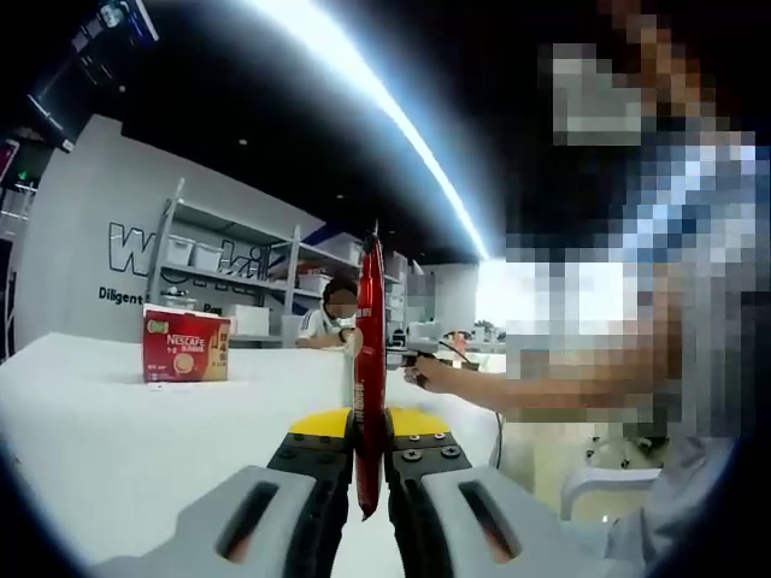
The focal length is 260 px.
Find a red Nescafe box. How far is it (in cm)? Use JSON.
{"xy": [183, 342], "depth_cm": 47.7}
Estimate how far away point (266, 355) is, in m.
1.114
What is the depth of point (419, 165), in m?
2.731
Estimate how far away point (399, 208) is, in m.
3.809
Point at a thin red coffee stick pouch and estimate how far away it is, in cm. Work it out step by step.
Position in the image: (370, 319)
Endpoints: (354, 374), (384, 374)
Size in the image = 384 − 354 = 30 px
Real size ≈ 1.2 cm
Distance = focal length × real size ÷ size in the image = 260 × 1.2 ÷ 30 = 10.4 cm
